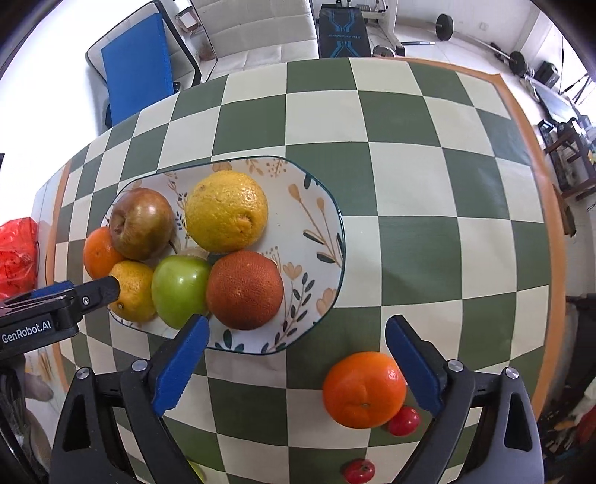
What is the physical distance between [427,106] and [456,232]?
0.15 metres

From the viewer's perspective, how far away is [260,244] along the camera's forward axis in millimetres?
190

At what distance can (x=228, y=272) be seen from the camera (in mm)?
136

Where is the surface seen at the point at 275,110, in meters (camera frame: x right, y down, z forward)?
(-0.022, -0.154, 0.213)

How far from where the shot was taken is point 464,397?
4.8 cm

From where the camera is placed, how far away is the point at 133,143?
0.806 feet

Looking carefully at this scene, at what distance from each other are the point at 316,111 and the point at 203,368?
284 millimetres

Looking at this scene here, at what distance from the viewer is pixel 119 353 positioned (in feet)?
0.70

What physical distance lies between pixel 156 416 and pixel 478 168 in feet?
0.99

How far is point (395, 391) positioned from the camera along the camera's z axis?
12.6cm

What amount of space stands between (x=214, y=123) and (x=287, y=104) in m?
0.09

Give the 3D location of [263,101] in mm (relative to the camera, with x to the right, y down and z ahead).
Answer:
(-37, -171, 217)

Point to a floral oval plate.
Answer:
(317, 231)

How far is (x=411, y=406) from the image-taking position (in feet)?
0.53

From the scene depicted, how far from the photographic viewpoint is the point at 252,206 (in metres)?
0.15

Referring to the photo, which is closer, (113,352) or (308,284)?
(308,284)

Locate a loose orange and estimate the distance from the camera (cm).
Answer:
[364, 389], 12.8 cm

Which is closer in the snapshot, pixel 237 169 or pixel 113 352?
pixel 237 169

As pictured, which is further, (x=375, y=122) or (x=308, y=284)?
(x=375, y=122)
